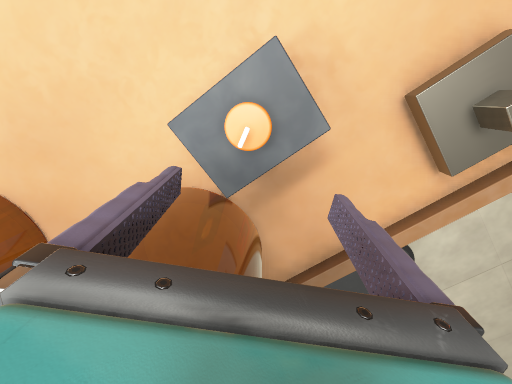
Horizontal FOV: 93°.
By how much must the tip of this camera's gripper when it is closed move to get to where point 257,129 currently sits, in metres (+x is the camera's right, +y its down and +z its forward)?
(0.001, -0.074, 0.076)

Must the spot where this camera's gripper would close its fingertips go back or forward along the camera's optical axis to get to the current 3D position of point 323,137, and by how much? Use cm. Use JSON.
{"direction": "forward", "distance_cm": 17.6}

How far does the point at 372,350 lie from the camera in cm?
6.2

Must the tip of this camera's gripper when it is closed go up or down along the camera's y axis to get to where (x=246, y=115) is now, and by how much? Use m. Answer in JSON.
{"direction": "up", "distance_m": 0.089}

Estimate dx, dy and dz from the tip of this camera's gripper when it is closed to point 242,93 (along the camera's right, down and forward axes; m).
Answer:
(-0.017, -0.115, 0.072)

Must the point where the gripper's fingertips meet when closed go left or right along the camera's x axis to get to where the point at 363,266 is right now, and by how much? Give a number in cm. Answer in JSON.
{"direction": "right", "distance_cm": 6.1}

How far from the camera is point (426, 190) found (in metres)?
0.41

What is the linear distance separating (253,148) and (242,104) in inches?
2.01

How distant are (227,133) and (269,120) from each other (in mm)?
51

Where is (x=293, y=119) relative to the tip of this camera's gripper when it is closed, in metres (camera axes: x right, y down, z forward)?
(0.043, -0.087, 0.081)

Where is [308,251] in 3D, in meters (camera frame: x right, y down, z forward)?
(0.099, 0.113, 0.462)

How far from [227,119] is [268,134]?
5.0 cm

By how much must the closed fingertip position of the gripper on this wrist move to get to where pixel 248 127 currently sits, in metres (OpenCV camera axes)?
(-0.010, -0.076, 0.073)

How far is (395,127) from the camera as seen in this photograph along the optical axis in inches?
14.80

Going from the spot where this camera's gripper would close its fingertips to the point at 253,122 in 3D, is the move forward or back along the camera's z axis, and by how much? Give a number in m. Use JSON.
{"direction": "forward", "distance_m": 0.073}

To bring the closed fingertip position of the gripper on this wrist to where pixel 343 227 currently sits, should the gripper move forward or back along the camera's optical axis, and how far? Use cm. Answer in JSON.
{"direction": "back", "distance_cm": 3.0}

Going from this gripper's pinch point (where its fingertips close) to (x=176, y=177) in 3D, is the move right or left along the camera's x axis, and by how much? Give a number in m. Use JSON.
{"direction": "left", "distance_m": 0.062}

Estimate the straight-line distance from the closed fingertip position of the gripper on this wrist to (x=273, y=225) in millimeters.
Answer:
245

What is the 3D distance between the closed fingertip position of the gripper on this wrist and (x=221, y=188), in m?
0.12

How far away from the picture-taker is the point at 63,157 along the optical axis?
40.8 cm
